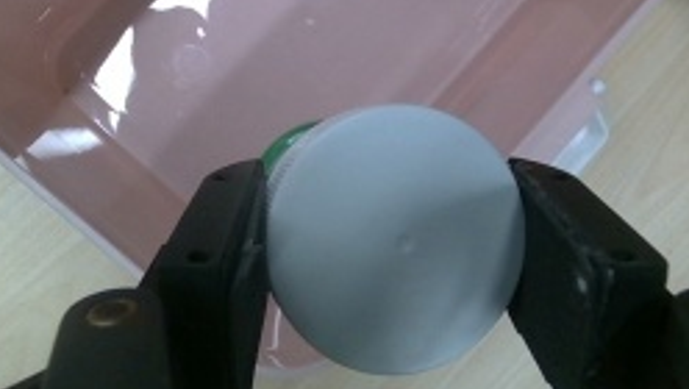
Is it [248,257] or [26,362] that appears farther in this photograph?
[26,362]

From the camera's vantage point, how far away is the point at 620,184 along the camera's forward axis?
12.66 inches

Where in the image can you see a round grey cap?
[395,240]

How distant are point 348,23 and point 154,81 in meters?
0.095

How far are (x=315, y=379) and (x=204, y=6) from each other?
0.187m

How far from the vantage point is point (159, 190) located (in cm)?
27.3

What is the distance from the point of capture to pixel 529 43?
0.847ft

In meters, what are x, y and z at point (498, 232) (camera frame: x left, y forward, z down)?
(-0.023, 0.092, 0.006)

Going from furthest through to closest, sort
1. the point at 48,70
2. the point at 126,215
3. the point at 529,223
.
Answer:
the point at 48,70 > the point at 126,215 > the point at 529,223

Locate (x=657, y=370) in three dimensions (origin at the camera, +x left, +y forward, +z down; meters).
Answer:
(-0.037, 0.073, 0.021)

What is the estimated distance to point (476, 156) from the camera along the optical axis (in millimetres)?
92

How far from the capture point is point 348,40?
0.940ft

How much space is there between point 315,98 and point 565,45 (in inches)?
4.71

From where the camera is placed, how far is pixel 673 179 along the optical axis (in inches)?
12.87

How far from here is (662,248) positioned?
328 millimetres

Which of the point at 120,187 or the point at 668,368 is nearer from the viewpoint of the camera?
the point at 668,368

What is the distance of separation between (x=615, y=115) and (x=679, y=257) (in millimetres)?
85

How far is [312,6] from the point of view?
0.282m
